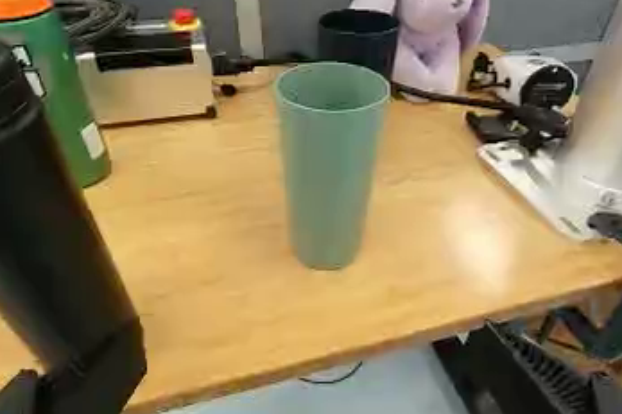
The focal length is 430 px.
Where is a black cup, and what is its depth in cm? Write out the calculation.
Pixel: (359, 42)
Edges: (317, 35), (395, 48)
Size in pixels = √((395 - 317)² + (48 - 35)²) = 79 px
Actual size ≈ 7.9 cm
Depth = focal length · actual size / size in pixels = 430 · 7.9 / 79 = 43.0 cm
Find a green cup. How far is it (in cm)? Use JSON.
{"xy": [328, 172], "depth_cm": 32.2}
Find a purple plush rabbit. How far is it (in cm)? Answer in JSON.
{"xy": [441, 0], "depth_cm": 57.6}
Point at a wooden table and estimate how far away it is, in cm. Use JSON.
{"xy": [198, 305], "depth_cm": 37.2}
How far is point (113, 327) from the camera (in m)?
0.28
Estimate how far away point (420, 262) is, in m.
0.41
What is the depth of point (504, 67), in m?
0.65
